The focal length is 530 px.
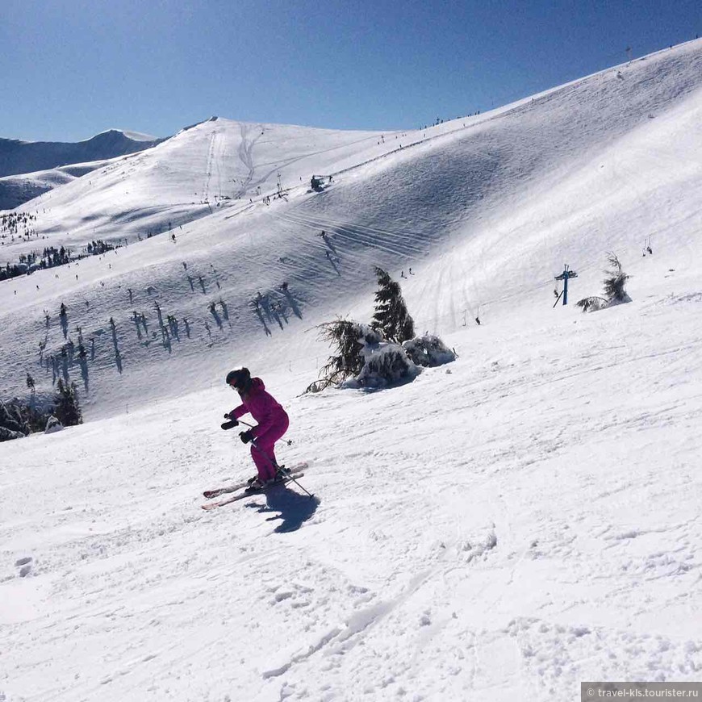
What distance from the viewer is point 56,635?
3.73 m

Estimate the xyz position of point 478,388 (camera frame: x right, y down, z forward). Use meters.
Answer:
(2.05, 0.60, 8.47)

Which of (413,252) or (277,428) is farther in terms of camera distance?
(413,252)

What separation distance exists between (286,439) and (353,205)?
61.2 m

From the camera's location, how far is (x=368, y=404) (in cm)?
918

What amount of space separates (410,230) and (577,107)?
40.6 metres

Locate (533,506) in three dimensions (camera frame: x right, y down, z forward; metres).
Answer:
(1.48, 1.26, 4.29)

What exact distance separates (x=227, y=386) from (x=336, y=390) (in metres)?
6.39

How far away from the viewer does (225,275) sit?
53219 mm

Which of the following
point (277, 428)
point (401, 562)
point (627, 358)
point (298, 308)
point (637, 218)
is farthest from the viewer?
point (298, 308)

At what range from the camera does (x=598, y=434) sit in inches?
216

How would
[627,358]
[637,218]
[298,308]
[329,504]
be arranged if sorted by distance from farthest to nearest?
[298,308], [637,218], [627,358], [329,504]

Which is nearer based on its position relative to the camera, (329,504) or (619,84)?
(329,504)

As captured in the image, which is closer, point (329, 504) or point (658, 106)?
point (329, 504)

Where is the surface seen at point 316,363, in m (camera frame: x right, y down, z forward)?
(-1.54, 0.56, 23.75)

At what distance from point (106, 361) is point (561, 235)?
123 ft

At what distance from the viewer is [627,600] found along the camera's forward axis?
2939 mm

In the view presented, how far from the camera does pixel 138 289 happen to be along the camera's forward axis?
52344 millimetres

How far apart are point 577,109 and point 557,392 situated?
8520 centimetres

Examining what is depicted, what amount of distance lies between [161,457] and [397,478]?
4458 millimetres

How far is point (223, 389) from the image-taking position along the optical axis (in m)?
15.1

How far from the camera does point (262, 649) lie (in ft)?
10.5

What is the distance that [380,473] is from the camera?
19.3ft
